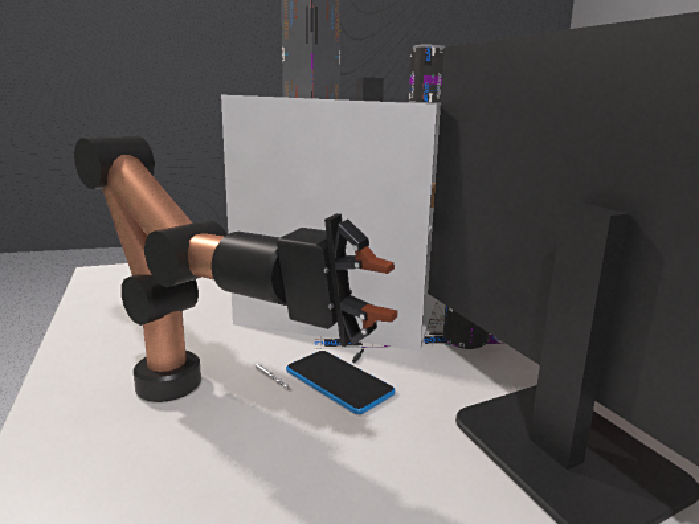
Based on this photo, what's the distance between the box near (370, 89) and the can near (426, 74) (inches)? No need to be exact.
5in

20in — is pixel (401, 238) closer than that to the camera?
no

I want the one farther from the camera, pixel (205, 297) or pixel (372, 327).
pixel (205, 297)

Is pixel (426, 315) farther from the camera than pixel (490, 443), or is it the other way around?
pixel (426, 315)

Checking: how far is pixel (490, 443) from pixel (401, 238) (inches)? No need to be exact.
12in

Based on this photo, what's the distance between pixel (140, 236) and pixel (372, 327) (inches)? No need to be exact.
13in

